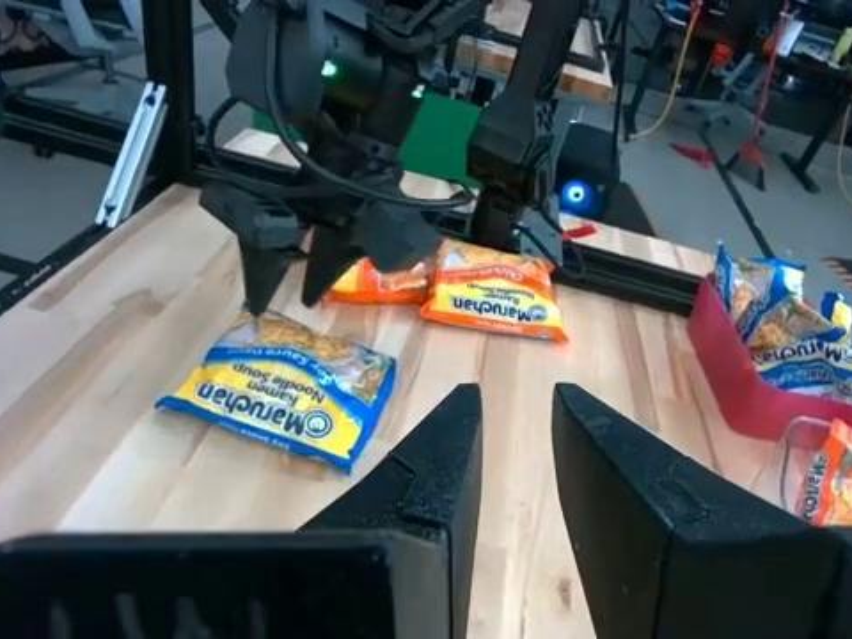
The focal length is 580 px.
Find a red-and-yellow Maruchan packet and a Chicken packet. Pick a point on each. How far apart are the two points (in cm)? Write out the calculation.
Red-and-yellow Maruchan packet: at (490, 284), depth ~ 57.8 cm
Chicken packet: at (286, 384), depth ~ 40.7 cm
Gap in the image plane ~ 16.8 cm
Depth gap = 57.8 - 40.7 = 17.1 cm
Total distance = sqrt(gap in the image plane**2 + depth gap**2) = sqrt(16.8**2 + 17.1**2) = 24.0 cm
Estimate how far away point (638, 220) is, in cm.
288.1
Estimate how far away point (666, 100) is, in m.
4.060
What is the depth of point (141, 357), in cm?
43.5
